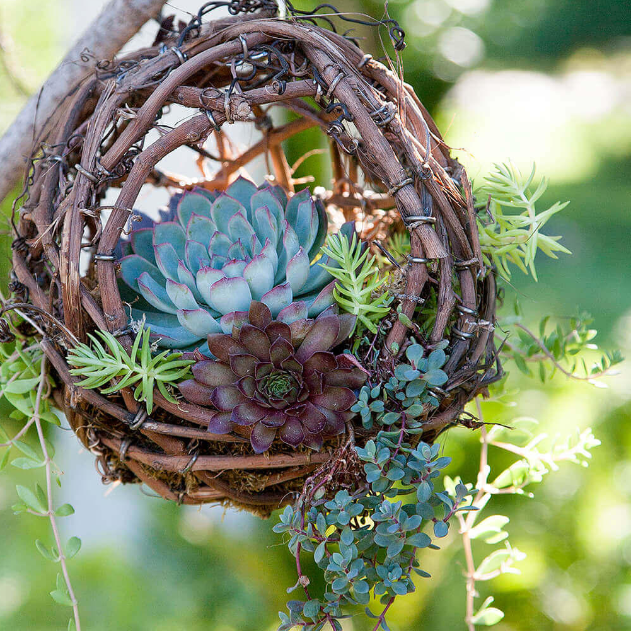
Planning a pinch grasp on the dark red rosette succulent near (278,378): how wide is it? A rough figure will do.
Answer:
about 4 inches
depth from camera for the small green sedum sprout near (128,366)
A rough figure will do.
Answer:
about 23 inches
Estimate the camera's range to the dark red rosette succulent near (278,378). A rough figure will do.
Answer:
about 23 inches
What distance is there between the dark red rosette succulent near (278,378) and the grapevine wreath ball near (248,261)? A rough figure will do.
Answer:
about 3 inches
